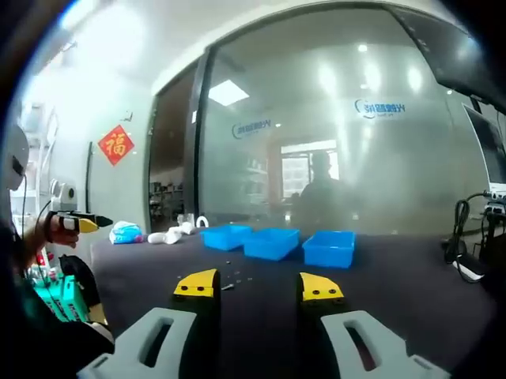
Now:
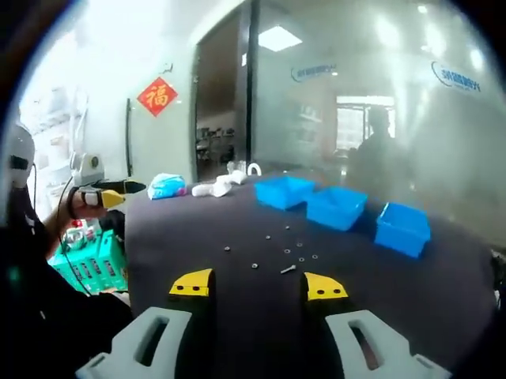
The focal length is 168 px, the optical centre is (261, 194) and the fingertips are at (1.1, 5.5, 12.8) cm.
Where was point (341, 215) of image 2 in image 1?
[274, 248]
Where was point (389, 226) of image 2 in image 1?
[313, 247]
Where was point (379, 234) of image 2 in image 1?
[306, 256]
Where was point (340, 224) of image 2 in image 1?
[274, 255]
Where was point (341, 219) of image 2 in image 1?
[274, 251]
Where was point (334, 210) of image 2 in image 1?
[268, 245]
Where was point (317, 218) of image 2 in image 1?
[253, 253]
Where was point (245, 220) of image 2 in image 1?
[193, 259]
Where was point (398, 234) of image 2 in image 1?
[325, 252]
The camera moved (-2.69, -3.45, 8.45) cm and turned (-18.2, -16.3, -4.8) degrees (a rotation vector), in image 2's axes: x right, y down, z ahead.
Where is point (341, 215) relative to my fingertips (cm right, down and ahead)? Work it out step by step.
In image 1: (274, 248)
Lens distortion: too large to triangulate
Estimated depth ≈ 31.8 cm
Right of the camera ≈ 16.4 cm
Down from the camera ≈ 4.4 cm
Offset = (right, down, depth) - fingertips = (16.4, 4.4, 31.8) - (1.1, 5.5, 12.8) = (15.3, -1.1, 19.0) cm
Between the fingers? no
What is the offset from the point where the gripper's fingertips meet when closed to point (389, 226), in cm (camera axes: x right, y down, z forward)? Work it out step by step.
In image 1: (313, 247)
Lens distortion: too large to triangulate
Estimated depth ≈ 23.8 cm
Right of the camera ≈ 23.3 cm
Down from the camera ≈ 5.8 cm
Offset = (right, down, depth) - fingertips = (23.3, 5.8, 23.8) - (1.1, 5.5, 12.8) = (22.2, 0.3, 11.0) cm
Between the fingers? no
